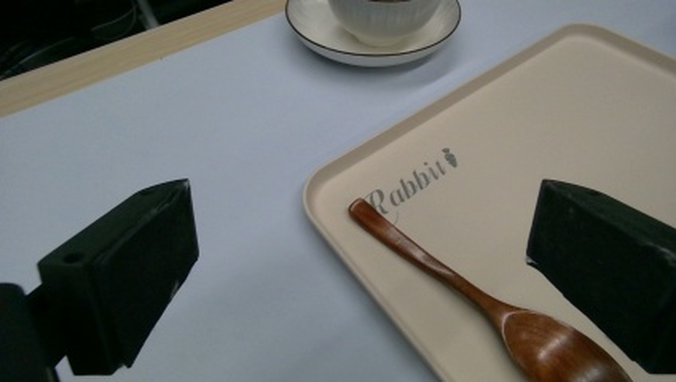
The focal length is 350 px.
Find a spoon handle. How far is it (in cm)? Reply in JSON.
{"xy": [373, 223], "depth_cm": 23.9}
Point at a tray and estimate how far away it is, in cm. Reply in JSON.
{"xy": [565, 116], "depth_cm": 30.5}
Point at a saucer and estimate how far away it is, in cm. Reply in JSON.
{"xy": [408, 51], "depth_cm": 31.1}
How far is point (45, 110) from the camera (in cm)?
31.8
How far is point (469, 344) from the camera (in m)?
0.20
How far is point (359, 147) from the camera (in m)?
0.27
